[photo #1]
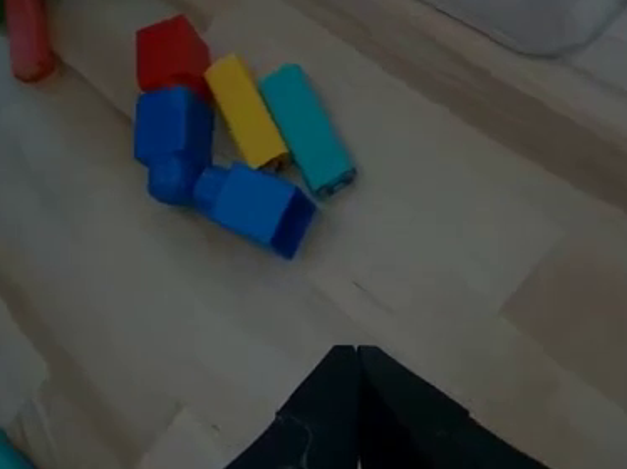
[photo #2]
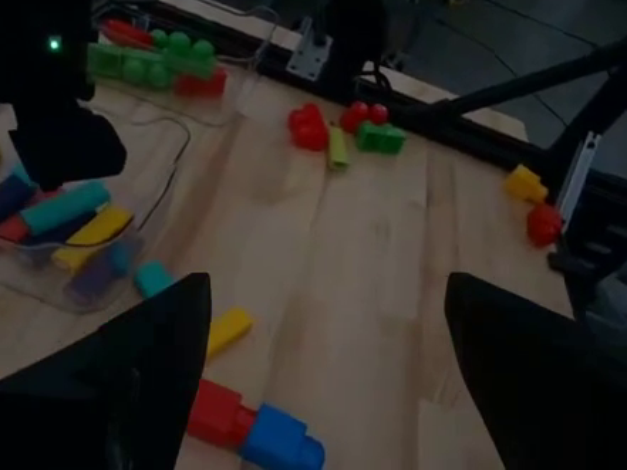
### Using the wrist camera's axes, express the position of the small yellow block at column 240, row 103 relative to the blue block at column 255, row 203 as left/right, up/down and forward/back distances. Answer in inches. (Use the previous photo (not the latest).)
left by 0.5 inches / up by 2.3 inches / forward by 1.4 inches

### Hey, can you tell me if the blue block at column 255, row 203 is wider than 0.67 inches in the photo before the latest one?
yep

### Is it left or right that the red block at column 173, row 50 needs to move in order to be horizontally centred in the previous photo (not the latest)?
right

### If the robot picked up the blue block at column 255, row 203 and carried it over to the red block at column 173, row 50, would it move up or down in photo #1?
up

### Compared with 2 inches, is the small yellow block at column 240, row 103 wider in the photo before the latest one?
nope

